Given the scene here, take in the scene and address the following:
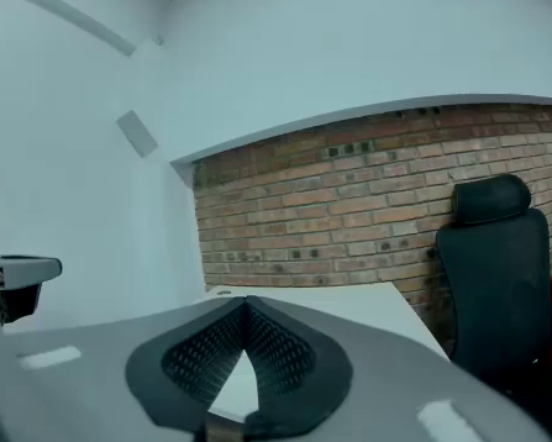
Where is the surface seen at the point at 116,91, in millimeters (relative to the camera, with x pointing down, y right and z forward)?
(-637, -768, 589)

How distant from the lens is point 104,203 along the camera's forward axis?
57.3 centimetres

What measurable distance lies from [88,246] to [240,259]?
658 mm

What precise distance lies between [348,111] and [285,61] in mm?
332

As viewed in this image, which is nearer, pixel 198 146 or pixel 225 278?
pixel 198 146

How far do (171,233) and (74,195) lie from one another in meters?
0.44

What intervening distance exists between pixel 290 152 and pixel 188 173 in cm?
55.7

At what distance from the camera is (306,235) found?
0.79m

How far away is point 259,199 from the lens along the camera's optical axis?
2.741 feet

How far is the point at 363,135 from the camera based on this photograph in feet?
2.31

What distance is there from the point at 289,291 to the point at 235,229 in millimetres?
378

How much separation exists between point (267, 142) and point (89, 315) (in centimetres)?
104.4

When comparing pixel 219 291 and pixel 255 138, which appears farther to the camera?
pixel 219 291

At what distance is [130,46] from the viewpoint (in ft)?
1.87

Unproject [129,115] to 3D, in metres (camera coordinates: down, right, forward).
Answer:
(-0.468, -0.641, 0.594)

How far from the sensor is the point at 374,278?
72.6 centimetres

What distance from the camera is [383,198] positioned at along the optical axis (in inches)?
27.75

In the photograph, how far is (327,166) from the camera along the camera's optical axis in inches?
29.67

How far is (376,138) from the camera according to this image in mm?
694

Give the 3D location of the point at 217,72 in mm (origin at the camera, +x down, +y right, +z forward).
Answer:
(-696, -251, 687)

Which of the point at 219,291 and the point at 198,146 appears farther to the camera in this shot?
the point at 219,291
